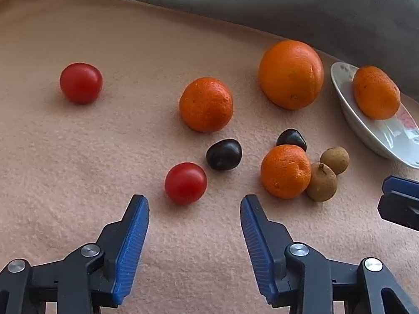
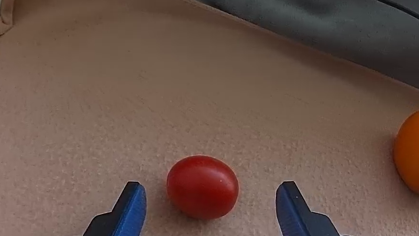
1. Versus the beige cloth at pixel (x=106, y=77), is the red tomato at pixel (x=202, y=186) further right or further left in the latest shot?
right
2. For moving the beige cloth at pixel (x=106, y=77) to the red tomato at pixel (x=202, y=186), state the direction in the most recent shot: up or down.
down
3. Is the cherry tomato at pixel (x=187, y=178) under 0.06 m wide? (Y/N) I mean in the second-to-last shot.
Y
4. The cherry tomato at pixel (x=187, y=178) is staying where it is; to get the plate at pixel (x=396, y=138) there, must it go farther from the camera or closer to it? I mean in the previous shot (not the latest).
closer
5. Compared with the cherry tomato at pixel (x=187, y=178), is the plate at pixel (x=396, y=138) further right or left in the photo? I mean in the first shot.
right
